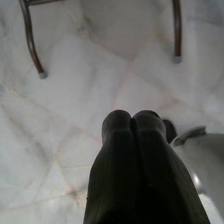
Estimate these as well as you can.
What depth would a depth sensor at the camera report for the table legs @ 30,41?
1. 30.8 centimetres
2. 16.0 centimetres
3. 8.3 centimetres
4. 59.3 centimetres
4.
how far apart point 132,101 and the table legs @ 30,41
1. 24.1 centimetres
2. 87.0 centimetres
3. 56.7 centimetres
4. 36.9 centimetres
4.
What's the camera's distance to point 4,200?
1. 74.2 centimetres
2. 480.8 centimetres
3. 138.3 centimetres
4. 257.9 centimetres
1.
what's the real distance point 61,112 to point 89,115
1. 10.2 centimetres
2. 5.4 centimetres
1.
